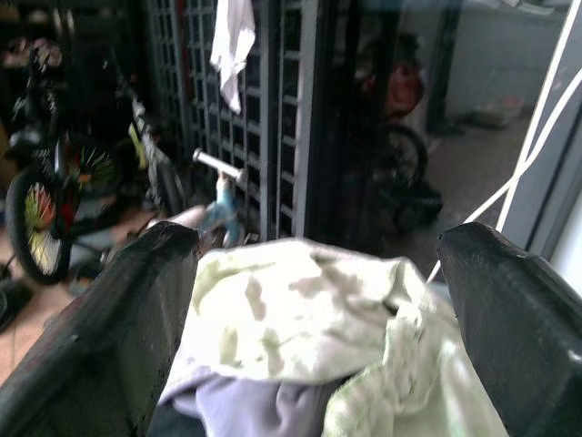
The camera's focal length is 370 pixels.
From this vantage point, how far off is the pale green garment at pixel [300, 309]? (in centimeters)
33.9 centimeters.
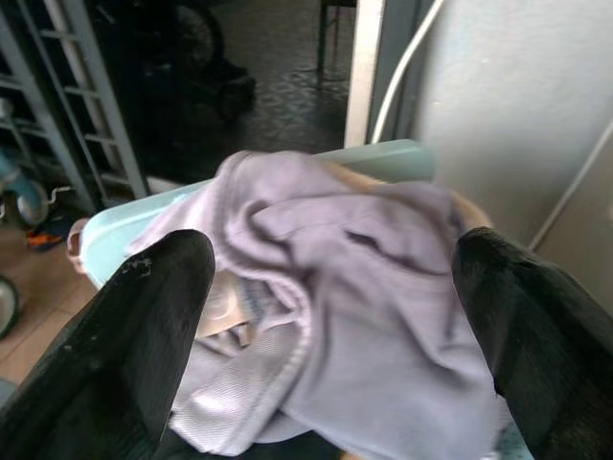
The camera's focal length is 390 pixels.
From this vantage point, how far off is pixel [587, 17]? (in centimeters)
60.7 centimeters.
